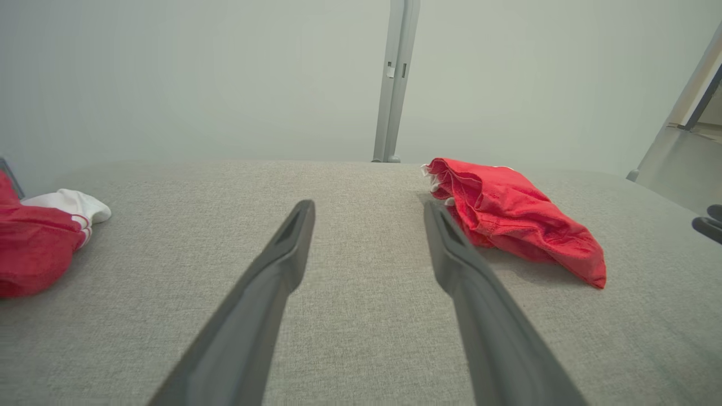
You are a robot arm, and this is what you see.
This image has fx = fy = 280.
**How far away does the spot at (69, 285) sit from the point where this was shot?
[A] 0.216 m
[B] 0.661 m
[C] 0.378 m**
[A]

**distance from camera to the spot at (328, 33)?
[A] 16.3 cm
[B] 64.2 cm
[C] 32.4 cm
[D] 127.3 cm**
[B]

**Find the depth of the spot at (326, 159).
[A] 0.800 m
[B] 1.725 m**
[A]

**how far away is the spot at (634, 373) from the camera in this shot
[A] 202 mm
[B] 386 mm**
[A]

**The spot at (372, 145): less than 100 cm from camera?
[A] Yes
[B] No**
[A]

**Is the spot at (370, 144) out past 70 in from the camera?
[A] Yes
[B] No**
[B]

